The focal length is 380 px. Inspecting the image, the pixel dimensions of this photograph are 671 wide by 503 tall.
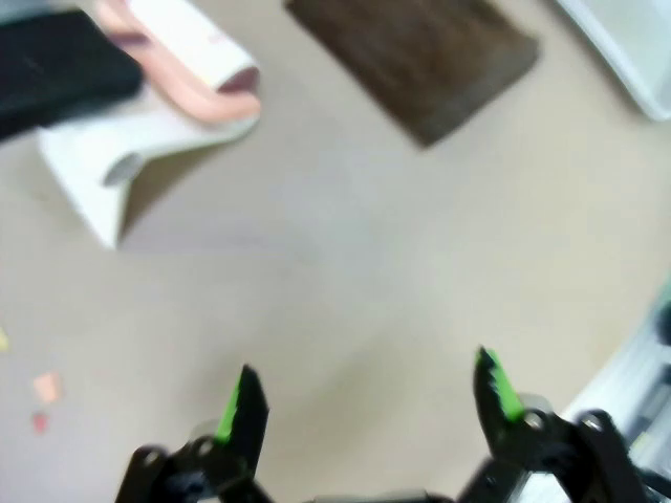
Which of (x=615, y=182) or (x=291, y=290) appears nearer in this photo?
(x=291, y=290)

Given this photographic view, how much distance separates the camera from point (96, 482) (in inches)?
8.85

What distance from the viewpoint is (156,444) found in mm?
234

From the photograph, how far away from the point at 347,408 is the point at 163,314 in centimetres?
14.3

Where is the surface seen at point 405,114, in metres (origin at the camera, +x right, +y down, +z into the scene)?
(0.043, -0.109, 0.245)

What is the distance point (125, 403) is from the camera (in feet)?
0.753

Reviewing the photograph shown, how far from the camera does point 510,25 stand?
0.845 ft

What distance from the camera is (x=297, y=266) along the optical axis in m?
0.247

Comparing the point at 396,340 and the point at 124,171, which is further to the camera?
the point at 396,340

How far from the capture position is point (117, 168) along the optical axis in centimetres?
14.9

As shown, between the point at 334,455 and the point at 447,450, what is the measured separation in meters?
0.090

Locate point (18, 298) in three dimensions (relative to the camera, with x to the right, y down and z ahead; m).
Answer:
(-0.247, 0.020, 0.213)

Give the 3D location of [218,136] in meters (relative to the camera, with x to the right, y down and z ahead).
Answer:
(-0.073, -0.079, 0.205)

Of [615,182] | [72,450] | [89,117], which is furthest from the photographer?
[615,182]

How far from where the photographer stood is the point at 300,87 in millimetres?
244

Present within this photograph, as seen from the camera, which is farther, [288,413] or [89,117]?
[288,413]

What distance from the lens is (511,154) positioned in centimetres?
26.9

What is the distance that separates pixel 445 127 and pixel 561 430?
214 millimetres

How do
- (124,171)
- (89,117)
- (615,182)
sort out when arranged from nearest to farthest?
1. (89,117)
2. (124,171)
3. (615,182)

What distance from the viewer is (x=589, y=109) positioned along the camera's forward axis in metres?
0.283

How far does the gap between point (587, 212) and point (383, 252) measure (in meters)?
0.195

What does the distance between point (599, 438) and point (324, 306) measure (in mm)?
192

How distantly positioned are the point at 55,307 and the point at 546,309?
0.381 metres
